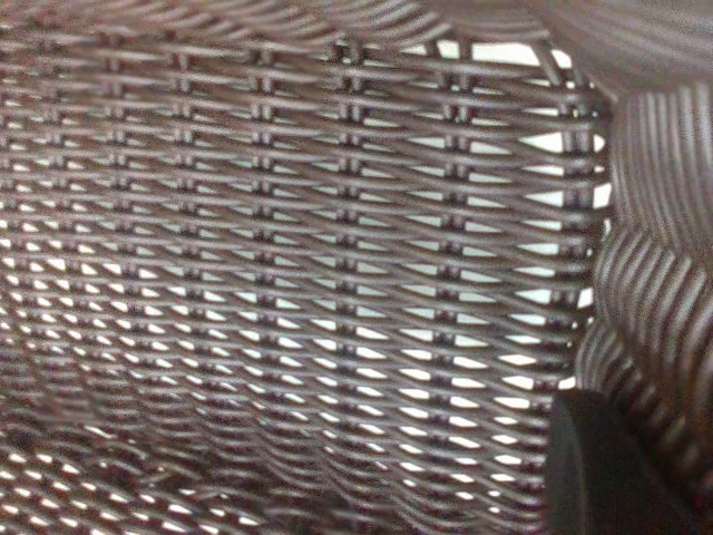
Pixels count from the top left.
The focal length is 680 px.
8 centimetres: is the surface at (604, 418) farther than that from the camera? yes
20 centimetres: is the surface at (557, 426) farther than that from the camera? no
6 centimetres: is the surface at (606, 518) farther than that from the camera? yes
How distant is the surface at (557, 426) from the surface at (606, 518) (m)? 0.029 metres
